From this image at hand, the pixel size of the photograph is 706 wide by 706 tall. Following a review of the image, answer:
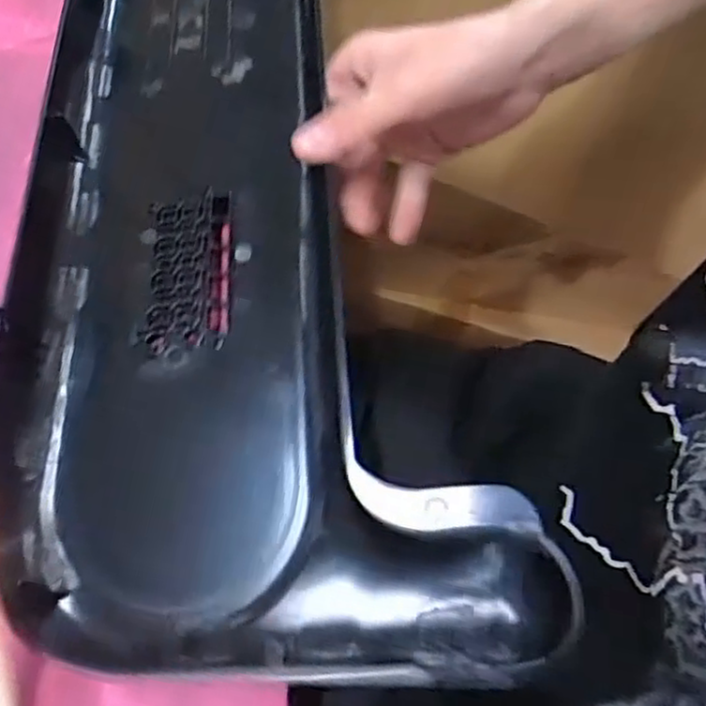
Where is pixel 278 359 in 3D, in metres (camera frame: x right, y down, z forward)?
(-0.033, 0.002, 0.315)

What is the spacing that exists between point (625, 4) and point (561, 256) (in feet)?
1.76

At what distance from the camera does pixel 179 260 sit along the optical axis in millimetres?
333

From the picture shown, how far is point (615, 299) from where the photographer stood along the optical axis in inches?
38.94

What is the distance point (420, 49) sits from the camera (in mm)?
335

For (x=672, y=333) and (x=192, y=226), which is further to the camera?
(x=672, y=333)

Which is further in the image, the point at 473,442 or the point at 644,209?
the point at 644,209

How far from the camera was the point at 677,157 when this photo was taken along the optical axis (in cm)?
64.2

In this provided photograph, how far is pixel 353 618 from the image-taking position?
0.26m

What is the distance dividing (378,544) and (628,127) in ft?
1.58

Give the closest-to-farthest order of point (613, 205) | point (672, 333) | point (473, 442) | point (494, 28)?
point (494, 28)
point (672, 333)
point (473, 442)
point (613, 205)

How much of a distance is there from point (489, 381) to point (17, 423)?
0.36 metres

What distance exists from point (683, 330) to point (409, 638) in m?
0.24

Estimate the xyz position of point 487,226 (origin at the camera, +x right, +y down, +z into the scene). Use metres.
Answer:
(0.140, -0.140, 0.798)

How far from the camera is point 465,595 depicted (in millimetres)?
260

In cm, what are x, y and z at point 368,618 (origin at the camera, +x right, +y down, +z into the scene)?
(0.3, 8.7, 25.9)

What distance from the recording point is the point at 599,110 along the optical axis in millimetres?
602

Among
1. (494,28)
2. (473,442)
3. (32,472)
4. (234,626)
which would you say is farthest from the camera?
(473,442)

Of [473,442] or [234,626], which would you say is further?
[473,442]

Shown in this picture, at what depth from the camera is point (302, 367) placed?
0.31 metres

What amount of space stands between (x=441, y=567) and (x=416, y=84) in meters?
0.20

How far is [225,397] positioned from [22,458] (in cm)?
9.0

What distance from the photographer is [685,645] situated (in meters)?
0.33
